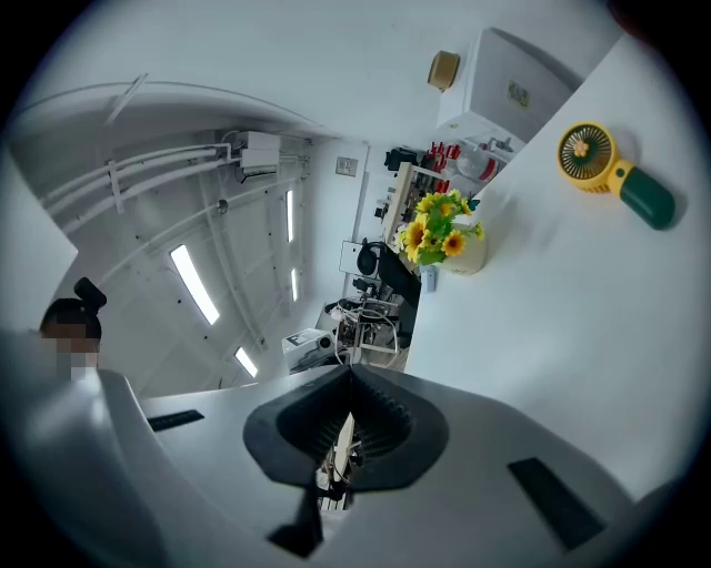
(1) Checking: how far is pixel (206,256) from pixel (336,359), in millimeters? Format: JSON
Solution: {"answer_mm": 3440}
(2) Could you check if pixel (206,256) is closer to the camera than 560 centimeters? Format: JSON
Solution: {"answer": true}
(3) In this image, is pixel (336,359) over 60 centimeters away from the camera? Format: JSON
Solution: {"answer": false}
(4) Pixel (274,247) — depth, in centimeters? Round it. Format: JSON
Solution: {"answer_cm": 463}
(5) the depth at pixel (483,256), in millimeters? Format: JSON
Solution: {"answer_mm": 291}
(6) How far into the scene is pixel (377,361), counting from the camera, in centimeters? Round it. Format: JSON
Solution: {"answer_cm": 410}
